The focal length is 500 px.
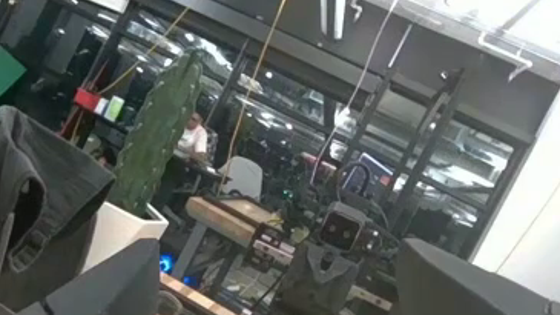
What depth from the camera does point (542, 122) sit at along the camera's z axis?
4.665m

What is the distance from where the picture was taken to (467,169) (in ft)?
15.450

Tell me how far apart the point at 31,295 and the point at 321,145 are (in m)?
4.289

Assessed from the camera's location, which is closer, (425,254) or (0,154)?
(425,254)

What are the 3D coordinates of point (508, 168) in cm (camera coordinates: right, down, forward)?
(203.9, 10.1, 464.5)

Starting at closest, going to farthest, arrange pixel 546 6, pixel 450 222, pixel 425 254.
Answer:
pixel 425 254 < pixel 546 6 < pixel 450 222

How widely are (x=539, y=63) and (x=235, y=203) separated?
340.7cm

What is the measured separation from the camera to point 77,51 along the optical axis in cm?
488.9

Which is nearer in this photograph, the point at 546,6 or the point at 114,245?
the point at 114,245

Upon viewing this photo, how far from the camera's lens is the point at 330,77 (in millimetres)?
4781

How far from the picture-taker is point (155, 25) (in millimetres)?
4891

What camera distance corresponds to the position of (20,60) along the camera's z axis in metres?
4.904

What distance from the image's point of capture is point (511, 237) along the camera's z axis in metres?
4.322

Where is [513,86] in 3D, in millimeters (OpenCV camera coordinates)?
(2102, -637, 4725)

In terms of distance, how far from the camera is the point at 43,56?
489.9 cm

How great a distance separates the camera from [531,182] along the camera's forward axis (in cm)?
444.3

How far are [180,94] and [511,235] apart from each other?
168.23 inches

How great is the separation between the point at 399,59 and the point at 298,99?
101.6cm

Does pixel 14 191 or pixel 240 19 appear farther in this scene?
pixel 240 19

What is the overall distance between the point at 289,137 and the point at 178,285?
152.07 inches

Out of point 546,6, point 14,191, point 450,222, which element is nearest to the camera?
point 14,191

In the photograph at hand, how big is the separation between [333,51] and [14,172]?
4.582 m

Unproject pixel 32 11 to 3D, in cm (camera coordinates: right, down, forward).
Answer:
(-253.7, -149.8, 492.9)
